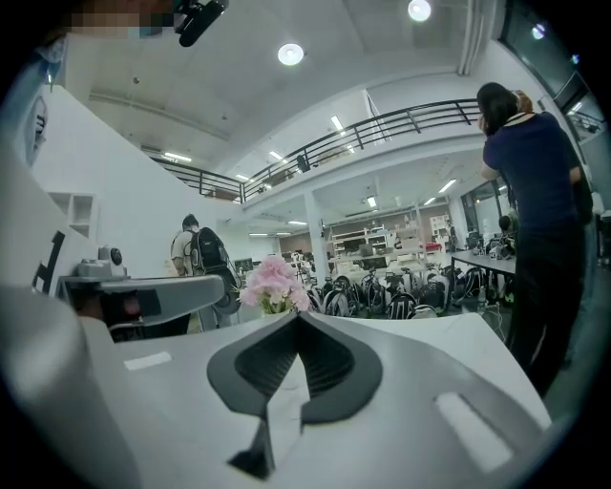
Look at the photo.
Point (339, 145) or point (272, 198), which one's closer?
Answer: point (339, 145)
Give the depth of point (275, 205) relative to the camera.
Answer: approximately 12.4 ft
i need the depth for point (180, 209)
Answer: approximately 5.5 ft
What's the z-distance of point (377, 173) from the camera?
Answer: approximately 8.5 ft
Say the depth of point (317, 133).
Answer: approximately 16.2 ft
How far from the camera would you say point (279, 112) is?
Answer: approximately 11.2 ft
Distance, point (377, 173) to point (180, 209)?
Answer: approximately 11.6 ft
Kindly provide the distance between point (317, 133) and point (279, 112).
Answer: approximately 6.7 ft
